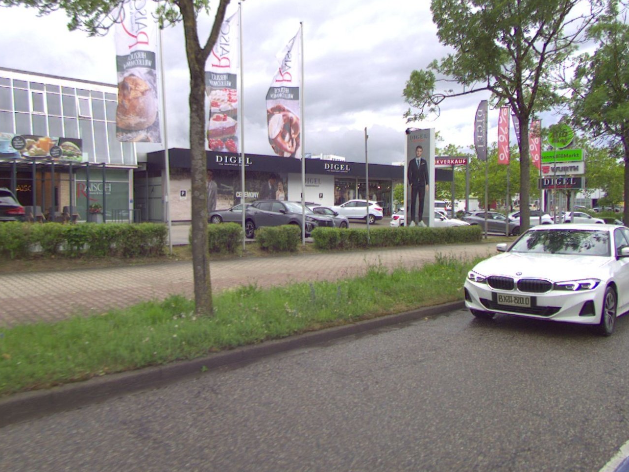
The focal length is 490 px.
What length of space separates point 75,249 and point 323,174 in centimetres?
2863

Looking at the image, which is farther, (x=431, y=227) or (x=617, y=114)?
(x=431, y=227)

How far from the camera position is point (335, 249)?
661 inches

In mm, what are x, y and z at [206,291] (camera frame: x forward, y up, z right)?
(8225, -924, -1859)

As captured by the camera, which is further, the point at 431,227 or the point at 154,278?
the point at 431,227

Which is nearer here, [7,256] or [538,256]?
[538,256]

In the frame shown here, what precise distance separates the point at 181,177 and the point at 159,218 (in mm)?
2914

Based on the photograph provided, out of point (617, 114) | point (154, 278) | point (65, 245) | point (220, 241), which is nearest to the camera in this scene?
point (154, 278)

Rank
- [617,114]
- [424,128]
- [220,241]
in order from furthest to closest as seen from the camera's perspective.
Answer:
[424,128] > [617,114] > [220,241]

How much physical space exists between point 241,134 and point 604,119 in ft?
48.6

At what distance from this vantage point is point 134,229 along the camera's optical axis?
11.4 metres

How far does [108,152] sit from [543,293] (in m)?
25.3

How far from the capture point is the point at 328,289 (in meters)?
7.67

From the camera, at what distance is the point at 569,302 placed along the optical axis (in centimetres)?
681

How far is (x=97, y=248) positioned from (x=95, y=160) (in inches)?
680

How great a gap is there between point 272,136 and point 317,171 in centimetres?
2061

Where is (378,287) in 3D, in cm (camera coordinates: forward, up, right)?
(847, -84, 106)

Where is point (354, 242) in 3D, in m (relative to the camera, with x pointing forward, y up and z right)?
(17.70, -0.21, 1.39)

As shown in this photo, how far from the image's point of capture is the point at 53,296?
7.09m

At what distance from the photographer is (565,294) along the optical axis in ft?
22.3

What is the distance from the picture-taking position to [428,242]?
21.3m

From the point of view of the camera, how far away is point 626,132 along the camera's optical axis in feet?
66.5

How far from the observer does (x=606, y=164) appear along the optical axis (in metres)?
67.0
